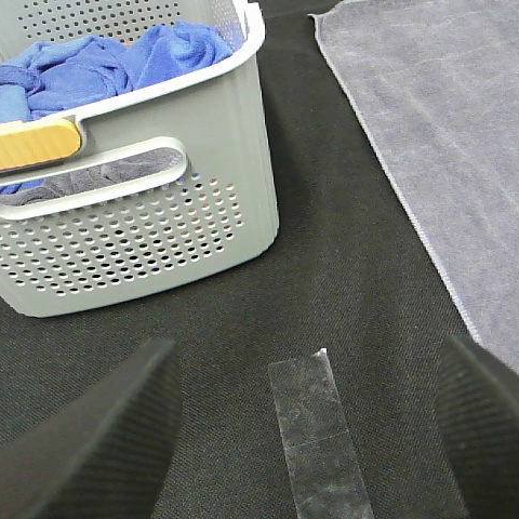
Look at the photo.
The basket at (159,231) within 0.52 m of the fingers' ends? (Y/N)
Y
